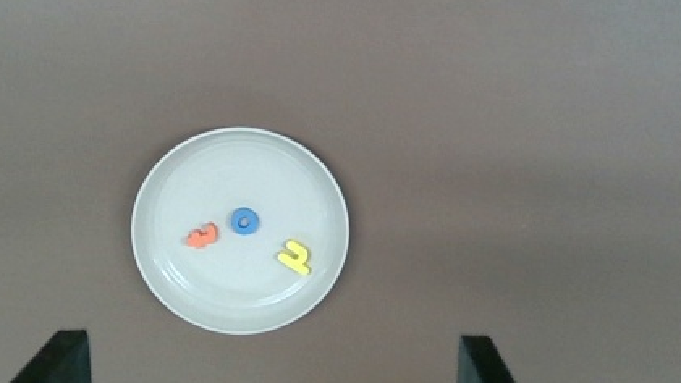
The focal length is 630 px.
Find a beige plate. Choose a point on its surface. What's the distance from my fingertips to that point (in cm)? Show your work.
Where the fingertips would meet: pixel (279, 348), depth ≈ 16.4 cm
Beige plate: pixel (240, 306), depth ≈ 60.0 cm
Forward = object depth - fingertip depth = 60.0 - 16.4 = 43.6 cm
Right of the fingertips ≈ -6.7 cm
Down from the fingertips ≈ 11.9 cm
Straight-line distance = sqrt(forward^2 + right^2 + down^2) = sqrt(43.6^2 + (-6.7)^2 + 11.9^2) = 45.7 cm
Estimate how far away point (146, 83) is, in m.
0.573
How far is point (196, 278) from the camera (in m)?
0.597
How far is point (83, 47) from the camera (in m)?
0.567
